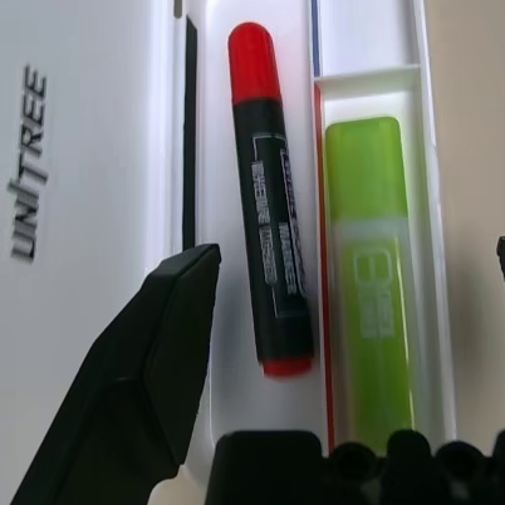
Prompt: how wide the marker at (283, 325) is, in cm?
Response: Around 1.7 cm, I'd say.

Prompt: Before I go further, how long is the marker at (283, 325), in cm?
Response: 12.3 cm or so.

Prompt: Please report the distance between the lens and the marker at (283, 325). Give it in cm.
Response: 15.4 cm or so.

